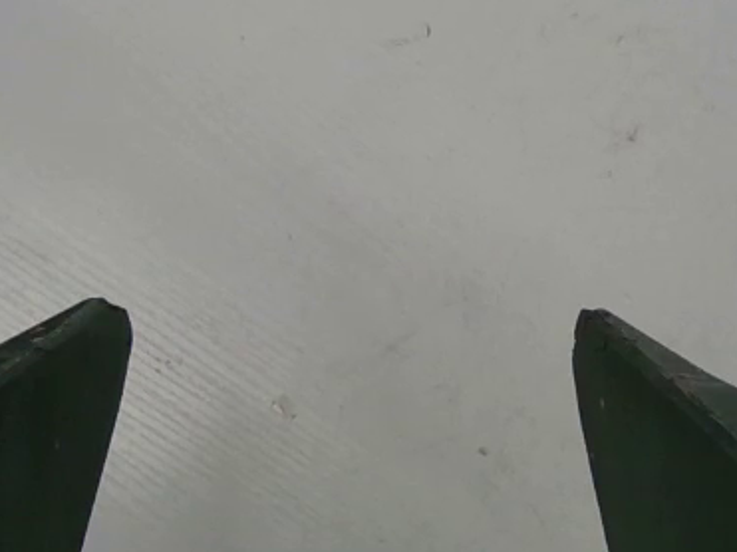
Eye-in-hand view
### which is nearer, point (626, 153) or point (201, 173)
point (201, 173)

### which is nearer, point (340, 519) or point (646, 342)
point (646, 342)

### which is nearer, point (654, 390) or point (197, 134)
point (654, 390)

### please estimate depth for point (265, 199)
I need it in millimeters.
294

